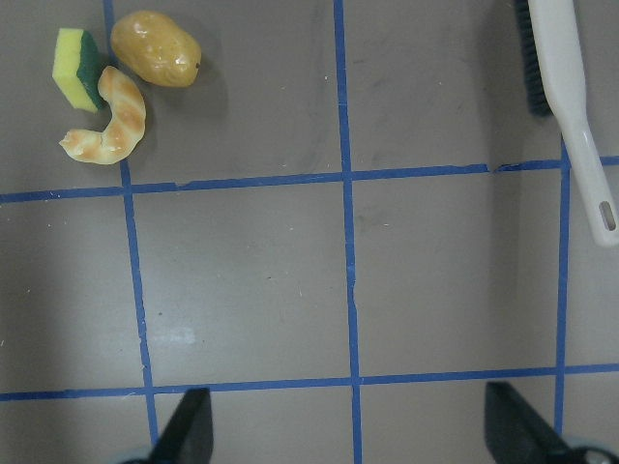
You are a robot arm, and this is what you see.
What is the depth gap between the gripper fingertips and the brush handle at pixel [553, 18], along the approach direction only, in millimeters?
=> about 284 millimeters
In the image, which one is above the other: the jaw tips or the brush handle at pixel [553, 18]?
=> the brush handle at pixel [553, 18]
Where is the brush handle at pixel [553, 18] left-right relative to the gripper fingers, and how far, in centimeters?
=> 21.2 centimeters right
